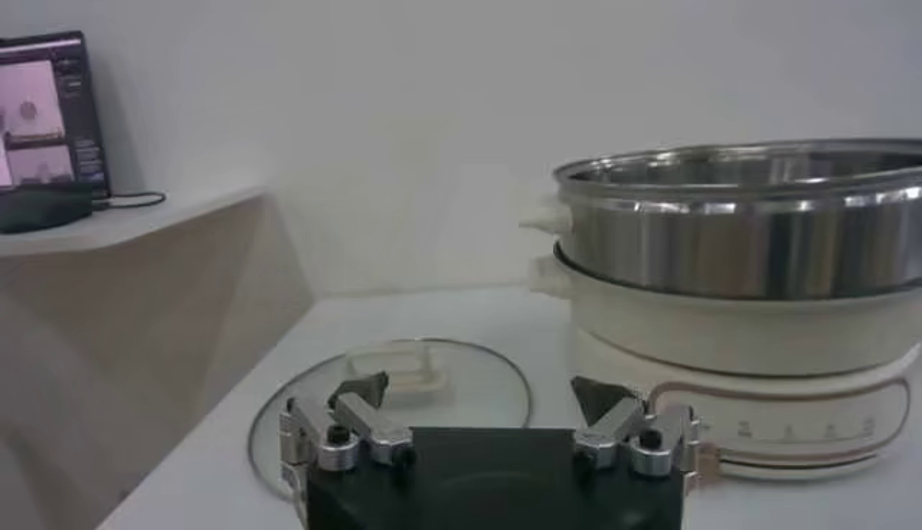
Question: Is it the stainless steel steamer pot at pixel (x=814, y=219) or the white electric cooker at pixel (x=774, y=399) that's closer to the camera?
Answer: Looks like the stainless steel steamer pot.

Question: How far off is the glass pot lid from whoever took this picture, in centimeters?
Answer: 50.3 cm.

